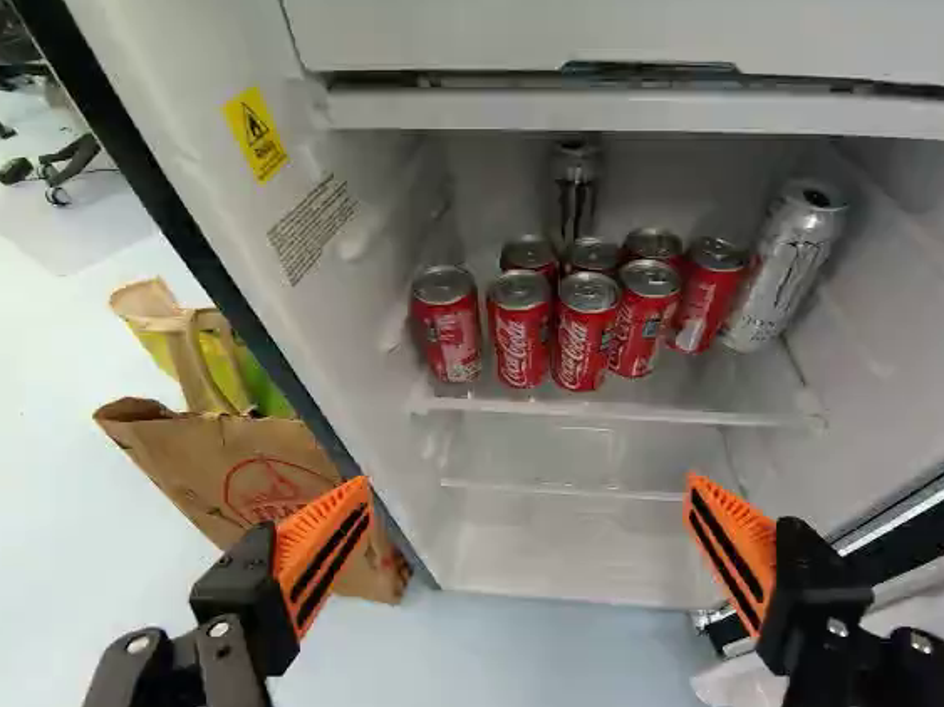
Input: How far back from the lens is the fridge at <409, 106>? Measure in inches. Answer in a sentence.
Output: The depth of the fridge at <409, 106> is 8.3 inches.
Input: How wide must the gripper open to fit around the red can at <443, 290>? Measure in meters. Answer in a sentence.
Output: The width of the red can at <443, 290> is 0.057 meters.
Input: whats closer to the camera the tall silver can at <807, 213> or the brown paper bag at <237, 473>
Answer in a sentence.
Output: From the camera's viewpoint, the closer of the tall silver can at <807, 213> and the brown paper bag at <237, 473> is the tall silver can.
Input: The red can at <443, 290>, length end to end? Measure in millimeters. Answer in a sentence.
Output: The maximum extent of the red can at <443, 290> is roughly 107 millimeters.
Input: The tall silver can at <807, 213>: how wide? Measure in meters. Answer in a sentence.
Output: The physical width of the tall silver can at <807, 213> comes out to 0.057 meters.
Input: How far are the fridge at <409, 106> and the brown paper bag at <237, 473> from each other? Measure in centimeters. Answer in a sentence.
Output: The real-world distance between the fridge at <409, 106> and the brown paper bag at <237, 473> is approximately 51.3 centimeters.
